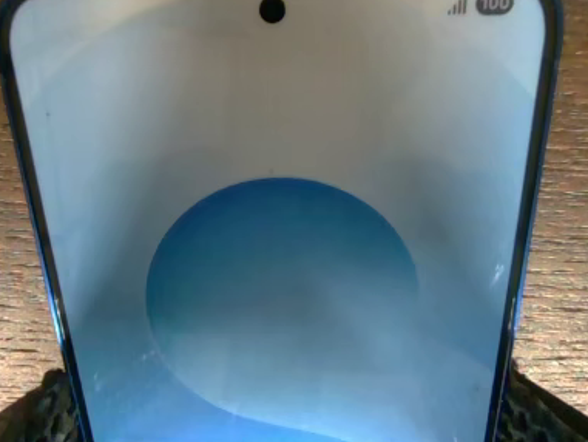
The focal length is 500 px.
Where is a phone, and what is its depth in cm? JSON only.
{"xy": [280, 118], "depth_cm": 6.8}
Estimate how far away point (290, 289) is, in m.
0.077
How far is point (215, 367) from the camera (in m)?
0.082
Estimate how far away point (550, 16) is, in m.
0.065
